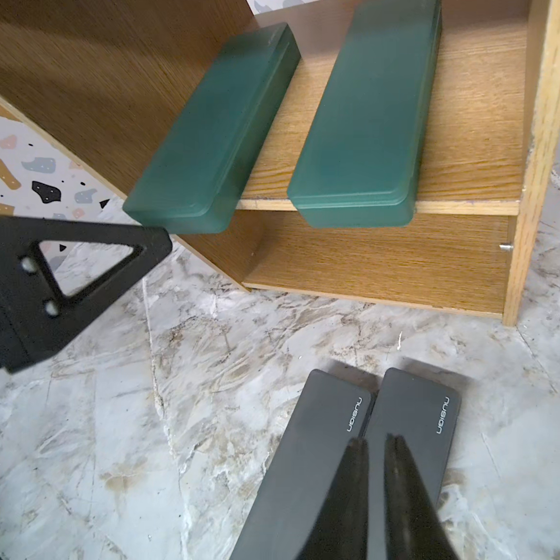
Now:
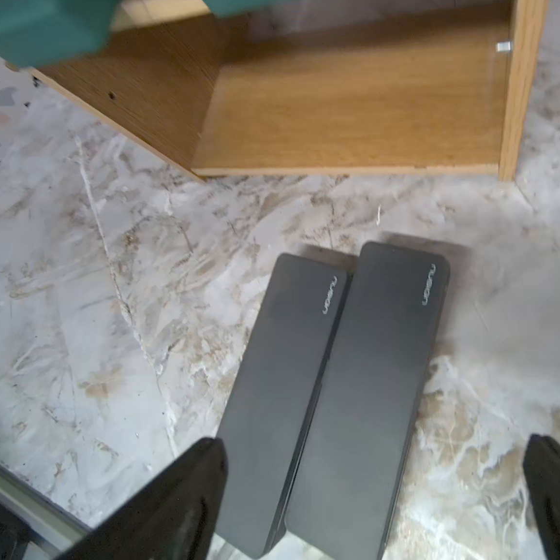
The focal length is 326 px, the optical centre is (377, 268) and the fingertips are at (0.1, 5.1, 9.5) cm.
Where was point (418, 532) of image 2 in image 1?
out of view
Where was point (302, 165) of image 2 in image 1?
[338, 291]
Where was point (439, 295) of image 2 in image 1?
[452, 425]
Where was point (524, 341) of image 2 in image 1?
[527, 478]
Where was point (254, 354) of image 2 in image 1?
[280, 465]
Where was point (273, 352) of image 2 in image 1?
[298, 465]
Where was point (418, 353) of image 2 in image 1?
[432, 480]
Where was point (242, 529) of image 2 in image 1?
out of view
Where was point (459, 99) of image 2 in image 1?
[470, 255]
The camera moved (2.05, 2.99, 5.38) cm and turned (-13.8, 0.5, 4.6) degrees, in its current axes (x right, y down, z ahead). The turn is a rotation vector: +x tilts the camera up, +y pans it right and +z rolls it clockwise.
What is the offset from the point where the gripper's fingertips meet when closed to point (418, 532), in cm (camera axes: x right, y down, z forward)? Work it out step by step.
Same point in image 1: out of view, so can't triangulate
Estimated depth ≈ 21.8 cm
Right of the camera ≈ 2.8 cm
Down from the camera ≈ 16.5 cm
From the fingertips = (right, down, depth) − fingertips = (2.8, 16.5, 21.8) − (0.1, 5.1, 9.5) = (2.7, 11.4, 12.3) cm
Would the fingertips close on that exact spot? no
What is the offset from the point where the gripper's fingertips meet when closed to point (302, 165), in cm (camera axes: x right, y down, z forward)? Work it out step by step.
Same point in image 1: (338, 291)
Lens distortion: small, but non-square pixels can throw off triangulation
Estimated depth ≈ 29.4 cm
Right of the camera ≈ -6.7 cm
Down from the camera ≈ -8.7 cm
From the fingertips = (right, down, depth) − fingertips = (-6.7, -8.7, 29.4) − (0.1, 5.1, 9.5) = (-6.8, -13.8, 19.9) cm
Would the fingertips close on that exact spot? no
